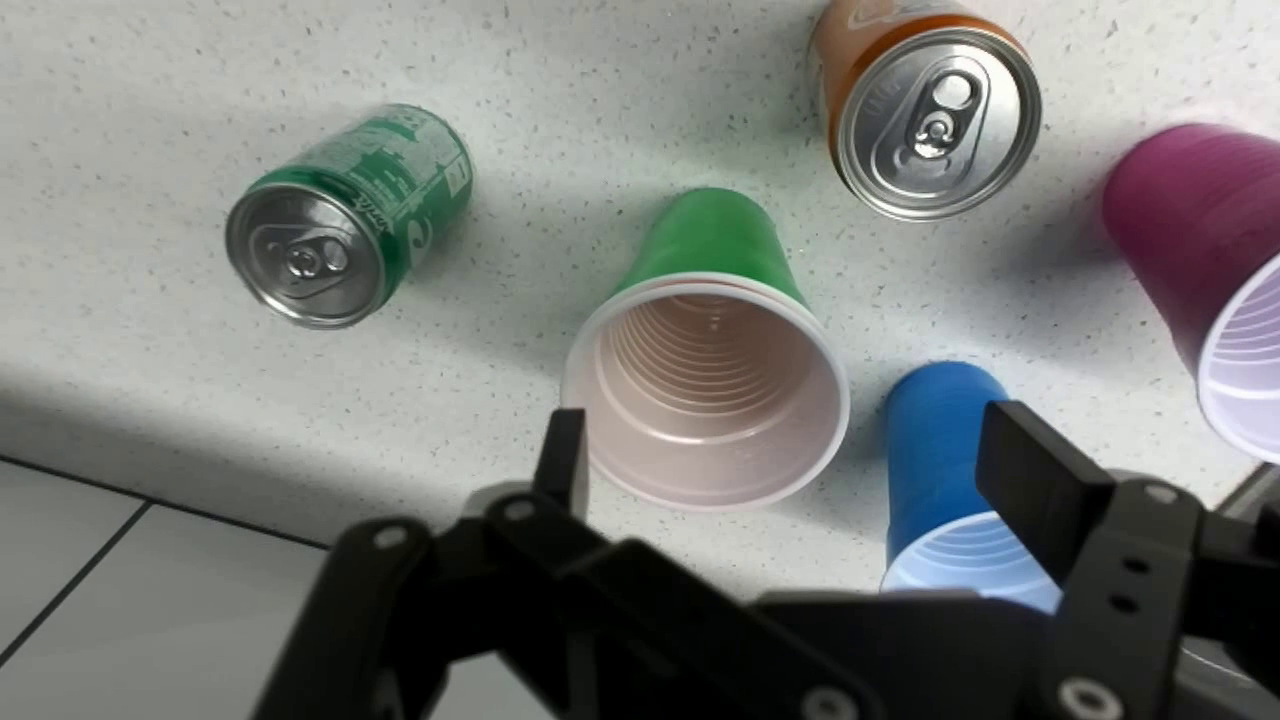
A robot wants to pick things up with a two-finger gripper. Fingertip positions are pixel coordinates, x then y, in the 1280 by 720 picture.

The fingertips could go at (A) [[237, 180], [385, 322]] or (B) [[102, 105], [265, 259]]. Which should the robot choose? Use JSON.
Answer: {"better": "A", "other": "finger_hits_object"}

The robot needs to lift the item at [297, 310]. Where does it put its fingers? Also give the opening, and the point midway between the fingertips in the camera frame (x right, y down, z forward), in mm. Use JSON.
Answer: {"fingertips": [[260, 140], [418, 307]], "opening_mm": 78, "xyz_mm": [-111, -49, 271]}

